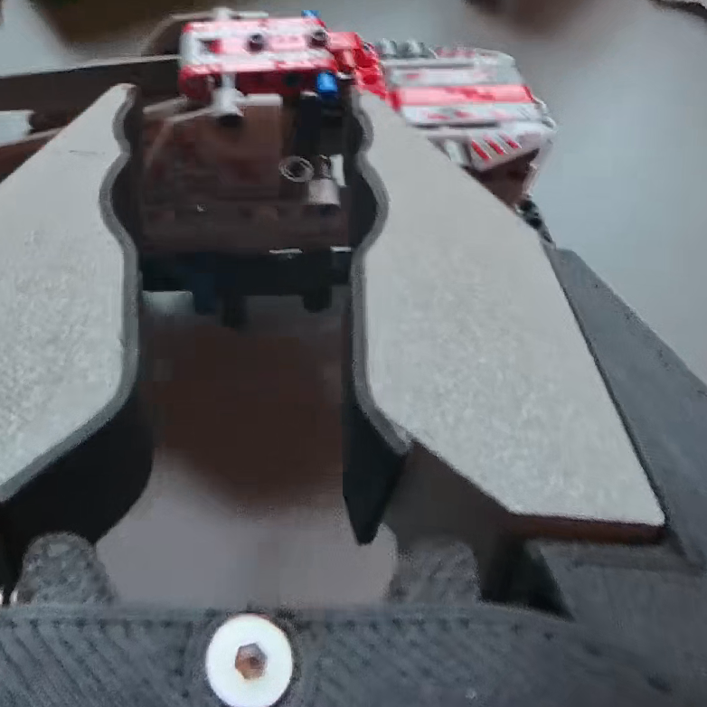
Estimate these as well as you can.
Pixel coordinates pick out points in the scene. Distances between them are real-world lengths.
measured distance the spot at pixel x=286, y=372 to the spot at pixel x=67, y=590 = 17 cm
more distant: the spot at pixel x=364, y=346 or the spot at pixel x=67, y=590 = the spot at pixel x=364, y=346
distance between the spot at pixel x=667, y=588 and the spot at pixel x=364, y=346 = 3 cm
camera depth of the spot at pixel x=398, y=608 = 6 cm
